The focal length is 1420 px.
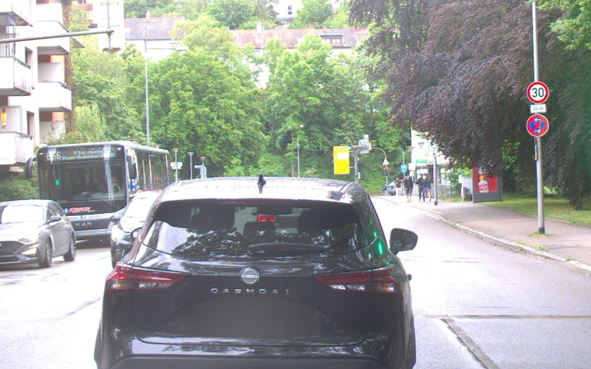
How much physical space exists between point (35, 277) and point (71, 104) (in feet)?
131

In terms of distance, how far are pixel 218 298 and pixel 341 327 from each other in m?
0.66

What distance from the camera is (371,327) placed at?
743 cm

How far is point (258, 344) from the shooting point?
24.2 ft

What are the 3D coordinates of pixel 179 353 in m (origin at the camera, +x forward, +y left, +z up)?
(7.43, 0.61, -0.88)

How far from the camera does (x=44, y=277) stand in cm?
2570

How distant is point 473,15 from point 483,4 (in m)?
8.25

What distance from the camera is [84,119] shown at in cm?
7432

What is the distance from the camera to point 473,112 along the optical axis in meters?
53.5

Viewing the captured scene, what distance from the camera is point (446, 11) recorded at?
56227mm

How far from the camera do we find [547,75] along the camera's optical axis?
4614cm

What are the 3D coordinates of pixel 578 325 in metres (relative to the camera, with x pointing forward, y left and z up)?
(15.99, -3.22, -1.59)

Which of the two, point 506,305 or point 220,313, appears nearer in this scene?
point 220,313

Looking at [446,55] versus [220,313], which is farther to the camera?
[446,55]

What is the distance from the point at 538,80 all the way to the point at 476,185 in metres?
32.8

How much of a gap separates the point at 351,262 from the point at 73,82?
193ft

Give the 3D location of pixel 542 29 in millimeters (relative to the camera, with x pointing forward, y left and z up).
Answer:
(42129, -7348, 4596)

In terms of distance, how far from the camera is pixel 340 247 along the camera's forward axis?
7.53m

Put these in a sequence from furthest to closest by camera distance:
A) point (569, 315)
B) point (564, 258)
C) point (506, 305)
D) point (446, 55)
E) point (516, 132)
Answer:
point (516, 132) > point (446, 55) > point (564, 258) > point (506, 305) > point (569, 315)

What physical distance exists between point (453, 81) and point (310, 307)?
162 ft

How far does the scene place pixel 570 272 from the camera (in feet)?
82.3

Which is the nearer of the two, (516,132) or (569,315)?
(569,315)

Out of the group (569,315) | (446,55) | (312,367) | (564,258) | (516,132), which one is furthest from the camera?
(516,132)
